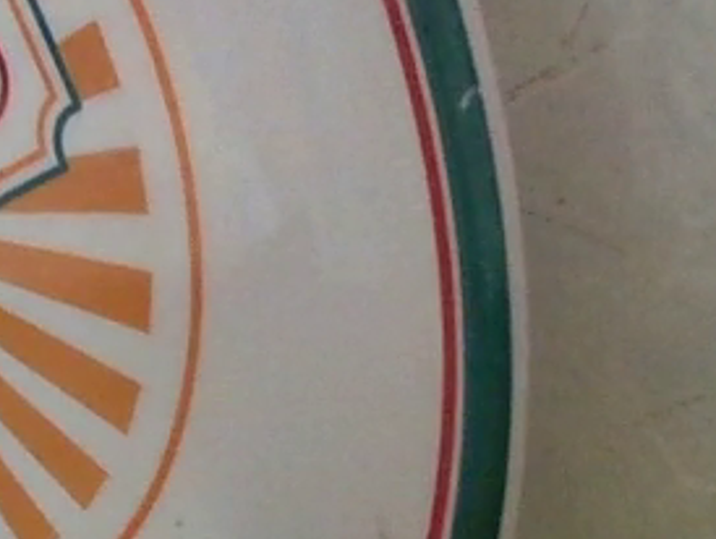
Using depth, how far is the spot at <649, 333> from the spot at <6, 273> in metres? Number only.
0.066
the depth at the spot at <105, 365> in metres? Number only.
0.106
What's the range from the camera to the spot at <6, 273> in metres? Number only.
0.109
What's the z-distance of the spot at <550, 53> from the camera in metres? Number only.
0.084
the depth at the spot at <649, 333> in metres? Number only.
0.086
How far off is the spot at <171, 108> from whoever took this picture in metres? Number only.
0.094
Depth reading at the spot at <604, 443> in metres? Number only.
0.090
